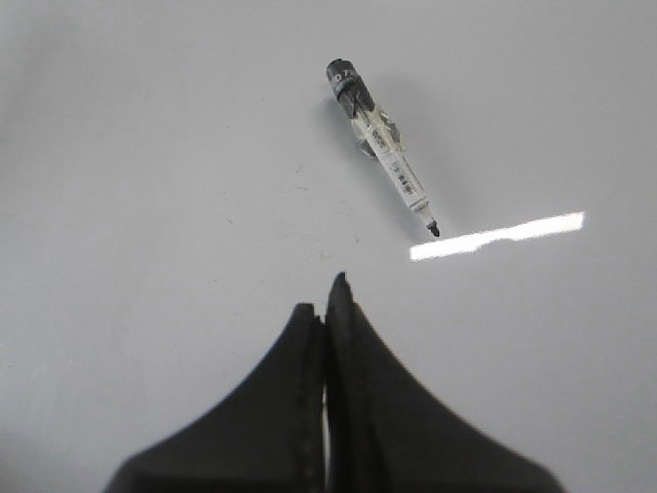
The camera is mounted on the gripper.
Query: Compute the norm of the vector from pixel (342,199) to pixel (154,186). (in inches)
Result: Just about 5.5 inches.
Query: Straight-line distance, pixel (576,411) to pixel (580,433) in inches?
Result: Looks like 0.5 inches.
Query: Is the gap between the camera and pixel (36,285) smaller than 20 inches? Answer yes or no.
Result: Yes.
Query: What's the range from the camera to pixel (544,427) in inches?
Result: It's 12.6 inches away.
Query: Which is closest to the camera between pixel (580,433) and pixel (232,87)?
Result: Closer: pixel (580,433)
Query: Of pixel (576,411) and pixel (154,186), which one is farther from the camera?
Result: Pixel (154,186) is more distant.
